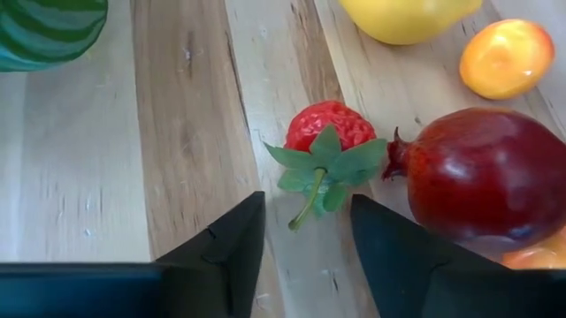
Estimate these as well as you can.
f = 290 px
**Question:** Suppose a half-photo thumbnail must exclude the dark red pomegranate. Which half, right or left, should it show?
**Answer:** Left

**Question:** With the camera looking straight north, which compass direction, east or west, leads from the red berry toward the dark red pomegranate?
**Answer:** East

